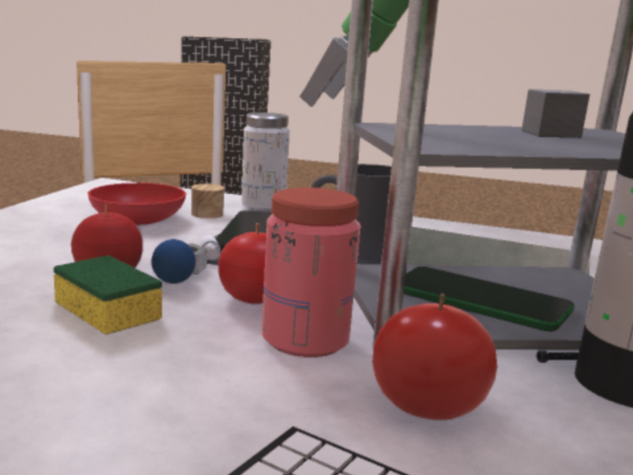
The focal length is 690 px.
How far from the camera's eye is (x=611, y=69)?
701mm

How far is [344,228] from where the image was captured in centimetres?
49.8

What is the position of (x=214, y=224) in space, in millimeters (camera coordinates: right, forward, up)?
(-129, 862, 16)

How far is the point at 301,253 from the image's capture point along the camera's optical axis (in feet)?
1.61

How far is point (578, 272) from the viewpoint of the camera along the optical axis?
74.5 centimetres

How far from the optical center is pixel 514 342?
1.848ft

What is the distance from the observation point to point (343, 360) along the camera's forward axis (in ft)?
1.71

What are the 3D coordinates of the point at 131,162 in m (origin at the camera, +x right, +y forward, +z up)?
(-0.532, 1.943, 0.215)

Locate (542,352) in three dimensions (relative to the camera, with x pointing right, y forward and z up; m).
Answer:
(0.169, 0.543, -0.088)

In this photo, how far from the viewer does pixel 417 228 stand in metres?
0.91

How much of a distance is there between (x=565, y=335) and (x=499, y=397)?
0.12m

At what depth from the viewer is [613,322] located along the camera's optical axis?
487 mm

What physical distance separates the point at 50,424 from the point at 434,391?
0.762 feet

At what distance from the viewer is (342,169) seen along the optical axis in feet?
2.24
